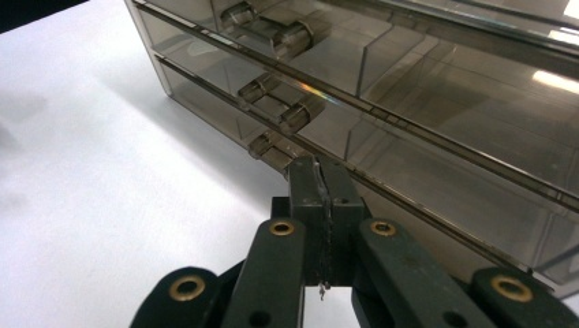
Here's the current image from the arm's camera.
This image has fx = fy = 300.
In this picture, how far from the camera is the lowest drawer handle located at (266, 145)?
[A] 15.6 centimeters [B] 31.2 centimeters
[A] 15.6 centimeters
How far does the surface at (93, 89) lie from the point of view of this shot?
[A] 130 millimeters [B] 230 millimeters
[B] 230 millimeters
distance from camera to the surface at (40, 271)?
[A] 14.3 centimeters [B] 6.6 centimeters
[A] 14.3 centimeters
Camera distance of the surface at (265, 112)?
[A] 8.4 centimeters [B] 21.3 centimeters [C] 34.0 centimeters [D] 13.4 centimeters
[D] 13.4 centimeters
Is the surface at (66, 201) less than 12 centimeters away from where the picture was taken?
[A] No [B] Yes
[A] No
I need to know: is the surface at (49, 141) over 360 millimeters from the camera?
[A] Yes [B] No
[B] No
